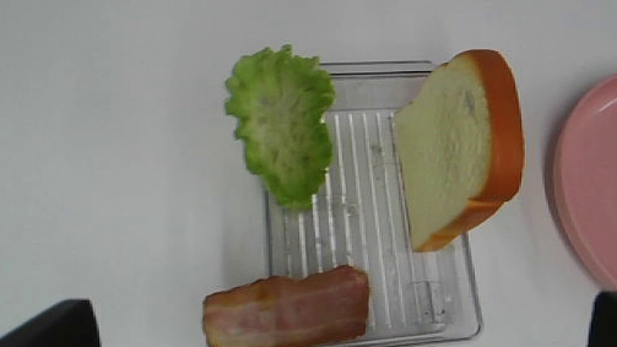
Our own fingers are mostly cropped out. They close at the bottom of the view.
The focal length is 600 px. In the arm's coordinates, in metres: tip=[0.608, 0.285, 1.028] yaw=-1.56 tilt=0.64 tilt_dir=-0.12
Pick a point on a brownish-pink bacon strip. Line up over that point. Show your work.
Brownish-pink bacon strip: at (276, 315)
Spot straight below the gripper: (291, 345)
Gap right in the picture ≈ -0.009 m
Gap up in the picture ≈ 0.016 m
Picture right, in the arm's axes = (cos(yaw), sin(yaw)) = (cos(-1.56), sin(-1.56)) = (0.011, -1.000)
Picture up, in the arm's axes = (-sin(yaw), cos(yaw)) = (1.000, 0.011)
Move = gap right × picture right + gap up × picture up = -0.009 × (0.011, -1.000) + 0.016 × (1.000, 0.011) = (0.016, 0.009) m
Target = tip + move = (0.608, 0.285) + (0.016, 0.009) = (0.624, 0.294) m
Distance to move = √(0.016² + 0.009²) = 0.018 m
Lined up to begin with (within 0.02 m)? 0.018 < 0.02, so yes
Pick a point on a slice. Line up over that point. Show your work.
Slice: at (459, 135)
Spot straight below the gripper: (291, 345)
Gap right in the picture ≈ 0.094 m
Gap up in the picture ≈ 0.121 m
Picture right, in the arm's axes = (cos(yaw), sin(yaw)) = (cos(-1.56), sin(-1.56)) = (0.011, -1.000)
Picture up, in the arm's axes = (-sin(yaw), cos(yaw)) = (1.000, 0.011)
Move = gap right × picture right + gap up × picture up = 0.094 × (0.011, -1.000) + 0.121 × (1.000, 0.011) = (0.122, -0.093) m
Target = tip + move = (0.608, 0.285) + (0.122, -0.093) = (0.730, 0.192) m
Distance to move = √(0.122² + (-0.093)²) = 0.153 m
Lined up to begin with (within 0.02 m)? 0.153 ≥ 0.02, so no
